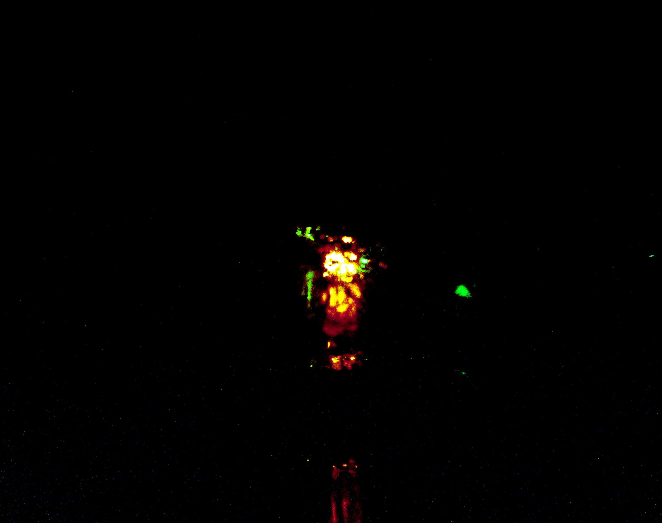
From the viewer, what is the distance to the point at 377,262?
46262 millimetres

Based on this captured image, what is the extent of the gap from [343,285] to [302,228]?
28.9m

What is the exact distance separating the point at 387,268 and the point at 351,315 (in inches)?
874

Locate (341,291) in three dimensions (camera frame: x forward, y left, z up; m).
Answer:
(17.60, -0.44, -2.23)

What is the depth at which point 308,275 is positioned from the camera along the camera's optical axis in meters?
49.4

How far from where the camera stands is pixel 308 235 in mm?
49471

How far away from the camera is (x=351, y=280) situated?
17747mm

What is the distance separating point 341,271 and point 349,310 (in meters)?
10.0

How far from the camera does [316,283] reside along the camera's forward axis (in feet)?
53.4

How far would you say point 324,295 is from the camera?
35.8 ft

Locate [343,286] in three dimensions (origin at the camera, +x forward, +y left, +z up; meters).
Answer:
(17.68, -0.58, -1.88)

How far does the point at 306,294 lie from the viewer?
35.7ft

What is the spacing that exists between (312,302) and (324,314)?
6.29ft

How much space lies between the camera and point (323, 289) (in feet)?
42.6

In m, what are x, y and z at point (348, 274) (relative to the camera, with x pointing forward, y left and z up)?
(17.63, -0.90, -1.05)

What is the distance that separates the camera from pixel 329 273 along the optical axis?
57.7 ft
